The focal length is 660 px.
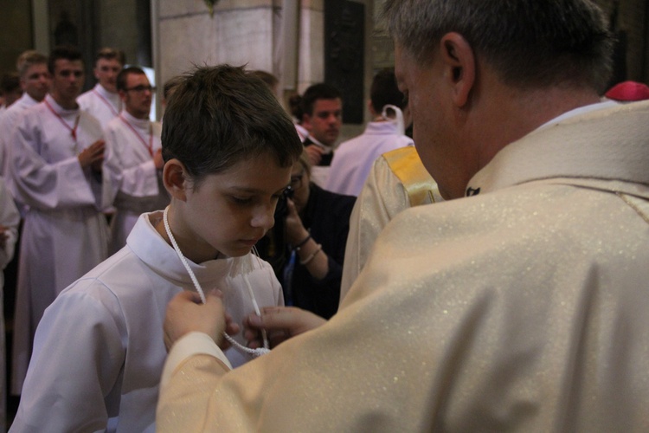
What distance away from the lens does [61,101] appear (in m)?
4.55

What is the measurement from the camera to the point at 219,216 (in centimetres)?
146

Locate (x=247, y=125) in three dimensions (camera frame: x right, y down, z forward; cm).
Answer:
(-17, -21, 148)

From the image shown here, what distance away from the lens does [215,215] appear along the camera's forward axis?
146cm

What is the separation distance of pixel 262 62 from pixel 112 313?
5.26 m

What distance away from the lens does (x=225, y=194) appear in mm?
1465

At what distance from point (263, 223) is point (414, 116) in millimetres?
454

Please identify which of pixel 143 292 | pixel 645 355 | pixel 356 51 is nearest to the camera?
pixel 645 355

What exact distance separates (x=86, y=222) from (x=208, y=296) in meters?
3.33

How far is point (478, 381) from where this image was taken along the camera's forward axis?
78 cm

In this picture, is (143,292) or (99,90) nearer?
(143,292)

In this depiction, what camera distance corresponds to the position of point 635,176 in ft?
2.80

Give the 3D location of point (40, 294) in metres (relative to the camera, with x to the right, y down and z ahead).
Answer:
(-1.76, 0.48, 4.08)

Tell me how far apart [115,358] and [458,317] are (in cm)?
88

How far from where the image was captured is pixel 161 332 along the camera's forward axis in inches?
58.5

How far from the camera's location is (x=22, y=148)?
14.1 feet

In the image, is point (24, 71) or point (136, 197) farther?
point (24, 71)

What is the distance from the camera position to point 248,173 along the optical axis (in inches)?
58.0

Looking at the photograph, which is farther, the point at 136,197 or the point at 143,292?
the point at 136,197

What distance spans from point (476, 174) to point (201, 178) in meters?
0.71

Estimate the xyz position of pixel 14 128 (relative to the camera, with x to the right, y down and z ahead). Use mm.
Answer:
(-2058, -583, 4375)

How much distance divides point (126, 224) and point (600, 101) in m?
4.07

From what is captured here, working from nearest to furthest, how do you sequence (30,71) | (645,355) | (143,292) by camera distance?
(645,355) → (143,292) → (30,71)
